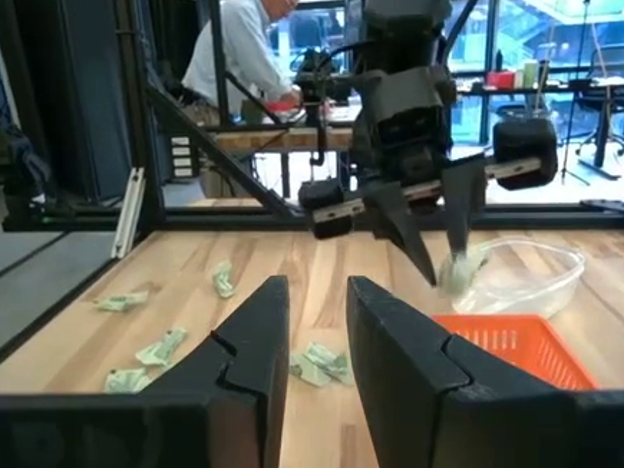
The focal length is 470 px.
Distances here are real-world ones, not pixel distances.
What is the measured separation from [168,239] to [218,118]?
1.330 m

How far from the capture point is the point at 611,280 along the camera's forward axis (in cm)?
54.4

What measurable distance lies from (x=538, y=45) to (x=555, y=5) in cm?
34.2

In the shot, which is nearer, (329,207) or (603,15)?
(329,207)

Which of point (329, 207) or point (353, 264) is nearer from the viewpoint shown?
point (329, 207)

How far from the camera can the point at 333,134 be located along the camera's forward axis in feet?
6.159

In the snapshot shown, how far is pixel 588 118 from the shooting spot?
4.229 m

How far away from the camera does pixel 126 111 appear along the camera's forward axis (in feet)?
2.278

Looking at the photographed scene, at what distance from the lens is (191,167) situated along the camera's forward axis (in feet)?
6.534

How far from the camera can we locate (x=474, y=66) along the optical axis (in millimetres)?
4278

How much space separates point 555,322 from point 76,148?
11.530 feet

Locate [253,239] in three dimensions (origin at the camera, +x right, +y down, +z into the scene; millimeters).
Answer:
(-91, 7, 716)

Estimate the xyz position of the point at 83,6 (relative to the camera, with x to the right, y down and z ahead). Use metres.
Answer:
(-1.620, -1.616, 3.159)

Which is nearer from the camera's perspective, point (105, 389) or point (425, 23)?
point (425, 23)

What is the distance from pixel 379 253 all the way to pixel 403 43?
1.113ft

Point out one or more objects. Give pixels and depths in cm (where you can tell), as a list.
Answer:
- bin [501, 342]: 37.3 cm
- person [256, 38]

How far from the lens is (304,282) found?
0.566 m

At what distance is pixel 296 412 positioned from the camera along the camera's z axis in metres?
0.355
